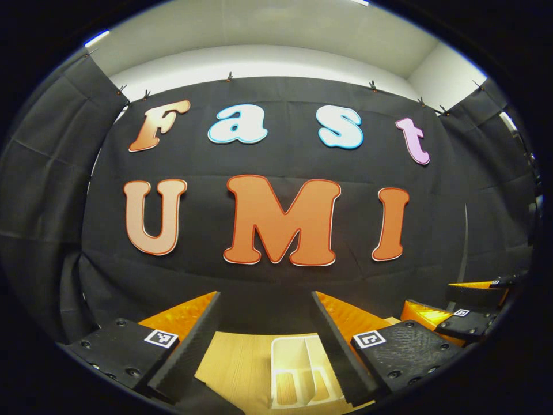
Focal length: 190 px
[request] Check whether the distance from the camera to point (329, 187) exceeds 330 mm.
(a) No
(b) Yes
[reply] (b)
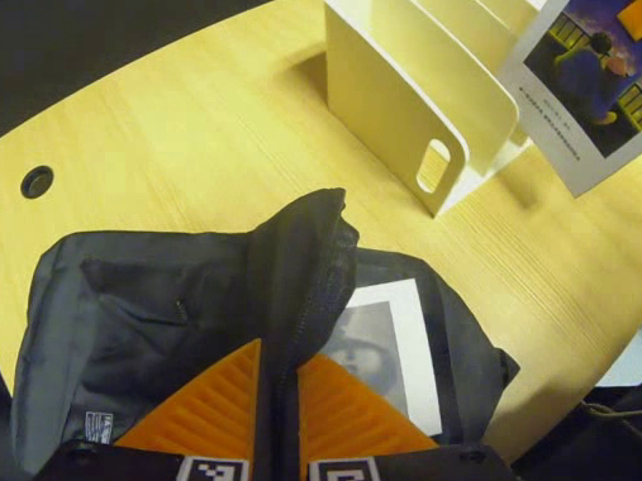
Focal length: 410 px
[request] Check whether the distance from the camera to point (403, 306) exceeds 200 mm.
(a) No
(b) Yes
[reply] (b)
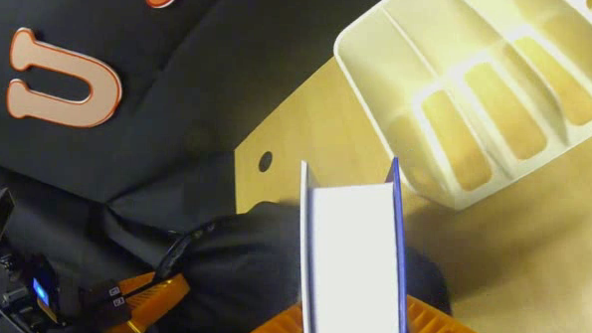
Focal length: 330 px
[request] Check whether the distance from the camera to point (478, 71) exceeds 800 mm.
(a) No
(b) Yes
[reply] (a)
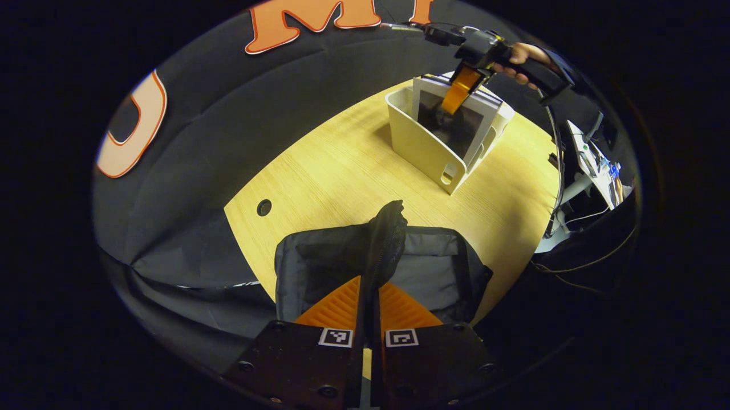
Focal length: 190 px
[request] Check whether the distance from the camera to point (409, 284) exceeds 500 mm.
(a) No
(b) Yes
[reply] (a)
